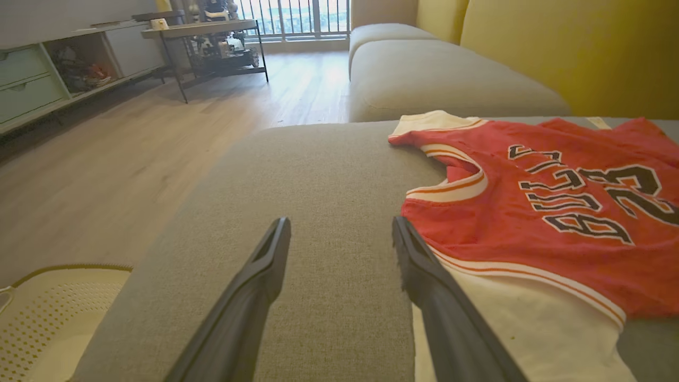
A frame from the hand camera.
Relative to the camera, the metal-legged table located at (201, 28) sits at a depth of 163 centimetres.
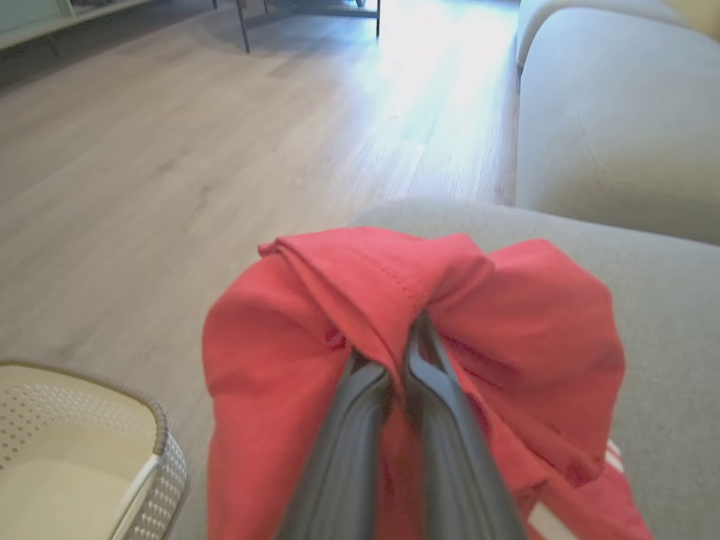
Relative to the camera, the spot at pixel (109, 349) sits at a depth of 68 centimetres.
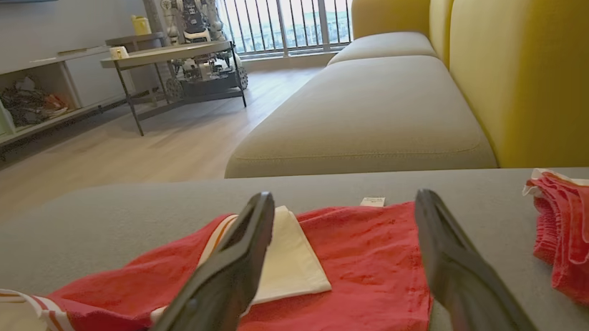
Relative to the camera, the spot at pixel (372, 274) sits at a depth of 30 centimetres.
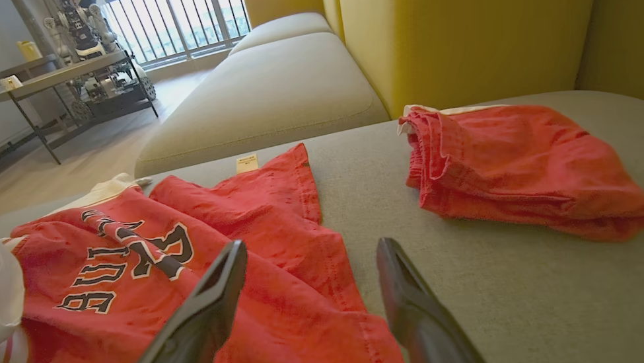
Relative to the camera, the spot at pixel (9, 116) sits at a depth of 217 centimetres.
